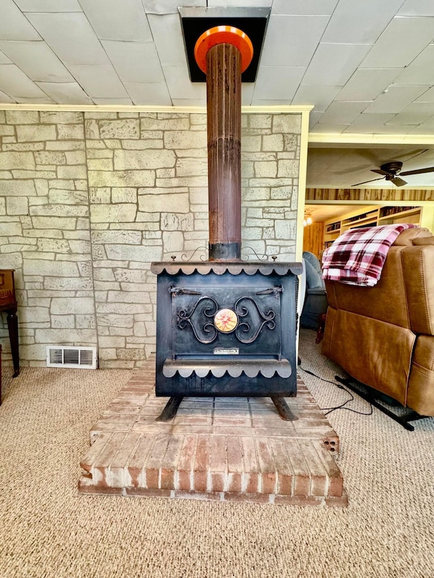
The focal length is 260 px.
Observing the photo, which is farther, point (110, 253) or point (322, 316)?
point (322, 316)

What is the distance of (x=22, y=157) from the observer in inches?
84.8

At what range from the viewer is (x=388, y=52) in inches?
61.5

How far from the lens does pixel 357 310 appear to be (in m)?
1.92

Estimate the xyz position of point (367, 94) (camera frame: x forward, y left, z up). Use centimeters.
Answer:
(196, -113, 146)

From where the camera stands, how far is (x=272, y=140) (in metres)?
2.12

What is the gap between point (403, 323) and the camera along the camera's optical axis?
5.05 ft

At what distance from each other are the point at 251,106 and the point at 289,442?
7.60 ft

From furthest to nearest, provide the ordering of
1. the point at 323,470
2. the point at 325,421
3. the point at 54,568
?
the point at 325,421, the point at 323,470, the point at 54,568

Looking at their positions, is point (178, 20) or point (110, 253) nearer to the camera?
point (178, 20)

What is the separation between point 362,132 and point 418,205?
148 inches

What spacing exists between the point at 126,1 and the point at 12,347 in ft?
7.89

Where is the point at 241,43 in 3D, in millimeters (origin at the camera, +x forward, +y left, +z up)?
(1362, -129, 1286)

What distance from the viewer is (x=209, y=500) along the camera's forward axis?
1060 mm

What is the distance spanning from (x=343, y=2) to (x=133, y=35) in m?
1.09

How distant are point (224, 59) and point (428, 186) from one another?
5390mm

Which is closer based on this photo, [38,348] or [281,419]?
[281,419]

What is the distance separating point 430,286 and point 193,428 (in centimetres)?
142

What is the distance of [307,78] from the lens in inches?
69.5

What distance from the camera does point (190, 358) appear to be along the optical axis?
4.09 ft

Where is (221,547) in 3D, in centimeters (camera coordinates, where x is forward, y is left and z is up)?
(88, -1, -87)

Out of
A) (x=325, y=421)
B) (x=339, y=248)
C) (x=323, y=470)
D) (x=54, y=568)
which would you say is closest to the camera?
(x=54, y=568)

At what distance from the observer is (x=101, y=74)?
5.72 feet
